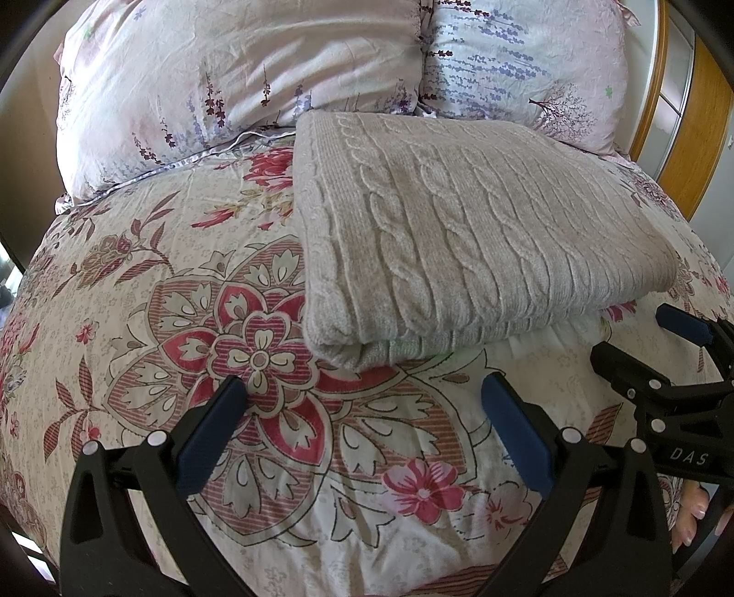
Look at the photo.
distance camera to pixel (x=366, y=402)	10.7 centimeters.
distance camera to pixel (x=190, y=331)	12.7 centimeters.
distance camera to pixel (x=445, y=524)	7.6 centimeters.
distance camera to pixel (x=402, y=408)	10.5 centimeters.
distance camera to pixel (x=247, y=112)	22.4 centimeters.
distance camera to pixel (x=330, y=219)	10.4 centimeters.
